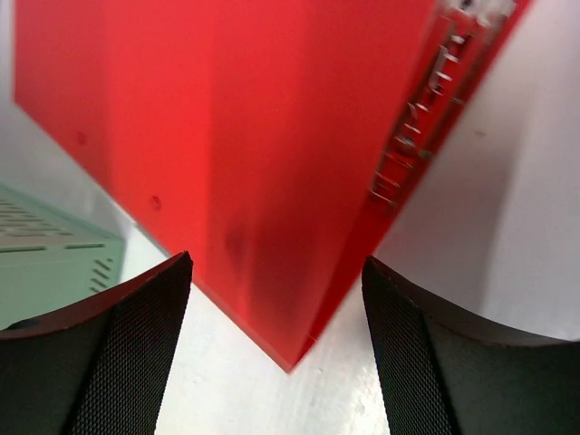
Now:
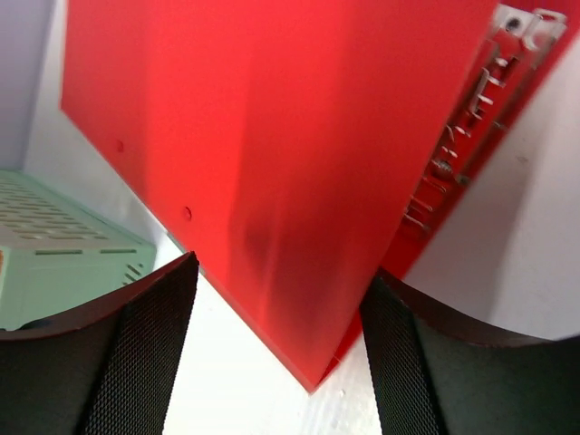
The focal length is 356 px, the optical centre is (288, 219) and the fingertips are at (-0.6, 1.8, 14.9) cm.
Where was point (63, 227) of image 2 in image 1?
[24, 225]
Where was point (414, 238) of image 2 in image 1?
[382, 214]
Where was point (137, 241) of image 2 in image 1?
[105, 235]
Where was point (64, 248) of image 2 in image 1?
[26, 245]
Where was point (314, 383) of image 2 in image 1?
[292, 364]
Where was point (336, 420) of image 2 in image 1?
[315, 398]
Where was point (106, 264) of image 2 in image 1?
[72, 260]
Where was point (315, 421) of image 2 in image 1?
[295, 401]
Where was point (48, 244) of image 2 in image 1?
[8, 242]
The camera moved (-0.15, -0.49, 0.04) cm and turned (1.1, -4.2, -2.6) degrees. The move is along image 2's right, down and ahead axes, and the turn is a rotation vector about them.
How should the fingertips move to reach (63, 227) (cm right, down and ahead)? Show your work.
Same point in image 1: (24, 225)
Lens distortion: small
Without the rotation = (24, 225) rotated by (-1.1, 4.2, 2.6) degrees = (62, 221)
Parallax in y = 221 - 227 = -6 px, too small to triangulate
Depth ≈ 24.7 cm
Right of the camera ≈ -15.8 cm
Down from the camera ≈ 0.6 cm
Offset = (right, down, depth) - fingertips = (-15.8, 0.6, 24.7) - (-0.6, 1.8, 14.9) = (-15.2, -1.2, 9.8) cm
Is that point where the fingertips would close? no
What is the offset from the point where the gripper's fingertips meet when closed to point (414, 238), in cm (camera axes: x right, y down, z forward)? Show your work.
Same point in image 1: (382, 214)
Lens distortion: small
Without the rotation = (382, 214) rotated by (-1.1, 4.2, 2.6) degrees = (410, 226)
Parallax in y = 226 - 238 = -12 px
Pixels from centre = 226 - 219 = 7 px
Depth = (focal length · move down - pixels from centre · move ahead) / parallax = (356 · (-0.49) - 7 · 0.04) / (-12) = (-174.44 - 0.28) / (-12) = -174.72 / (-12) = 14.6 cm
Right of the camera = (x - centre x) · depth / focal length = (414 - 288) · 14.6 / 356 = 5.2 cm
Down from the camera = (y - centre y) · depth / focal length = (238 - 219) · 14.6 / 356 = 0.8 cm
Offset = (right, down, depth) - fingertips = (5.2, 0.8, 14.6) - (-0.6, 1.8, 14.9) = (5.8, -1.0, -0.3) cm
Is that point where the fingertips would close? no
